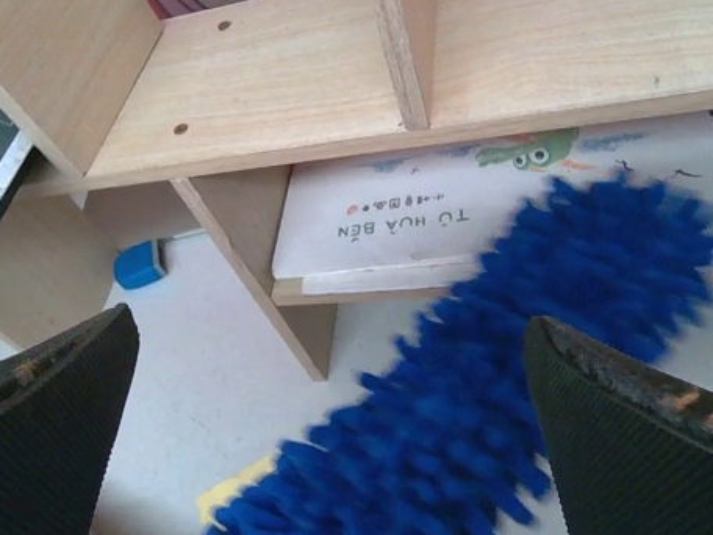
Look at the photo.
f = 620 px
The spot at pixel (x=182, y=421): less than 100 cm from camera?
yes
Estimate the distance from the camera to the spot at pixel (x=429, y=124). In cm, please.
27.3
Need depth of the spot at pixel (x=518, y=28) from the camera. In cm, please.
29.3
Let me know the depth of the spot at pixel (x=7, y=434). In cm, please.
9.0
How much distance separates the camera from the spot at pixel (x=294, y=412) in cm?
49.4
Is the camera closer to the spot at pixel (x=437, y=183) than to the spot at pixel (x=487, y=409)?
no
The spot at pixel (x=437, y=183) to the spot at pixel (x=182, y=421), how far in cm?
29.1
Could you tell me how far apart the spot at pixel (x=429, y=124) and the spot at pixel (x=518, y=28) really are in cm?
7.0
